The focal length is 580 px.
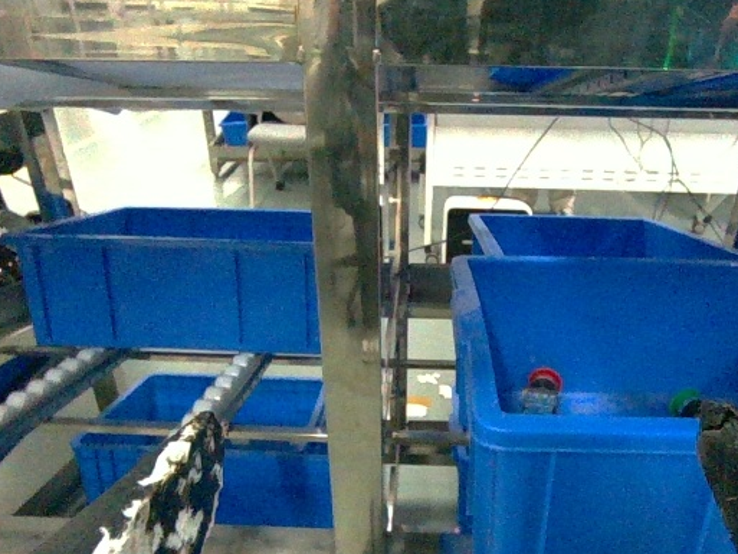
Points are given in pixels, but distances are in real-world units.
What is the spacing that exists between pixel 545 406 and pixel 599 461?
0.29 metres

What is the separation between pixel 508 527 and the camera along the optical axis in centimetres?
35.7

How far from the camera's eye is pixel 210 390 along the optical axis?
0.75 metres

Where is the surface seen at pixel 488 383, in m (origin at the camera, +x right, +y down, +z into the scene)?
(0.078, 0.070, 0.371)

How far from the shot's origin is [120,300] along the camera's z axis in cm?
85.8

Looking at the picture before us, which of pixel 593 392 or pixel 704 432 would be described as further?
pixel 593 392

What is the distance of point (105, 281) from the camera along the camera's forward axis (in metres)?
0.85

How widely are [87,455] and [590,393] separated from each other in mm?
853

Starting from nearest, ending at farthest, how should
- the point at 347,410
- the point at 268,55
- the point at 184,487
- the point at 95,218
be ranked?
the point at 184,487 < the point at 268,55 < the point at 347,410 < the point at 95,218

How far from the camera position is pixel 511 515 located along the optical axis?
35.3 cm

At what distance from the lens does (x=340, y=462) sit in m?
0.39

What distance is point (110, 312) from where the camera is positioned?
0.87 metres

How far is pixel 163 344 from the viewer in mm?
865

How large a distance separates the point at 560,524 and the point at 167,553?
330 mm

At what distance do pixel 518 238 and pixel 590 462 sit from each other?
79.0 centimetres

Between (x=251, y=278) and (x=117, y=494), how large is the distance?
0.74m

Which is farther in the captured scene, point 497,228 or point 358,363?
point 497,228

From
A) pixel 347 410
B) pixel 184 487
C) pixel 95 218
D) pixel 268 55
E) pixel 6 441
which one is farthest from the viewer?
pixel 95 218

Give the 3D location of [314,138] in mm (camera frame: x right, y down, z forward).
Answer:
(-28, -71, 305)

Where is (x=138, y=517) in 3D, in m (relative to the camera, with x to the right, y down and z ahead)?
(-0.029, 0.030, 0.074)

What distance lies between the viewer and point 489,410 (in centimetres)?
34.1

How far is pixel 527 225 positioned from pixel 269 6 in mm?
866

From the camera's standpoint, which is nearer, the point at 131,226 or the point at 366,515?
the point at 366,515
